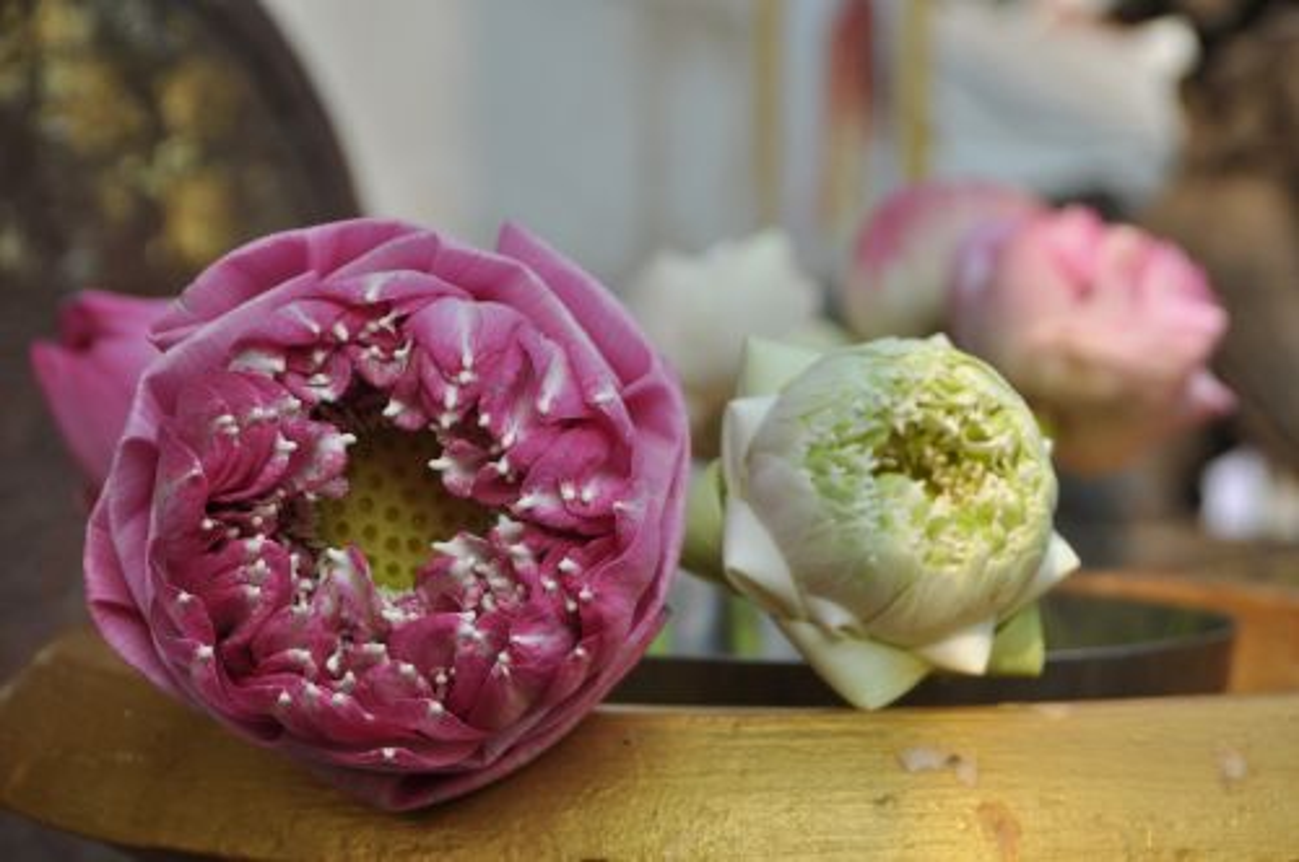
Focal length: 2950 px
Operator: How far does the camera sit from the round tray @ [1069, 671]?
A) 99.6 cm B) 52.1 cm
Robot: B) 52.1 cm
Operator: What is the Euclidean distance between the round tray @ [1069, 671] and the white lotus flower @ [887, 515]?
A) 7.0 cm B) 13.3 cm C) 3.7 cm
Robot: A) 7.0 cm
Operator: For a two-finger grasp, how wide is the pink lotus flower @ [393, 502]?
A) 4.9 cm B) 15.6 cm C) 27.6 cm D) 8.8 cm
Robot: D) 8.8 cm
Operator: Measure the width of the white lotus flower @ [887, 515] from the image.
A) 5.3 cm B) 10.9 cm C) 1.2 cm D) 2.5 cm
Robot: A) 5.3 cm
Operator: At what distance from the camera does the white lotus flower @ [887, 515] appear?
A) 46.9 cm B) 85.3 cm C) 155.2 cm D) 282.1 cm
Robot: A) 46.9 cm
Operator: What's the depth to the pink bud in background @ [1092, 331]?
A) 39.3 cm B) 67.7 cm
Robot: B) 67.7 cm
Operator: I need the width of the flower center @ [396, 507].
A) 11.4 cm B) 2.6 cm C) 5.5 cm D) 23.7 cm
Robot: B) 2.6 cm
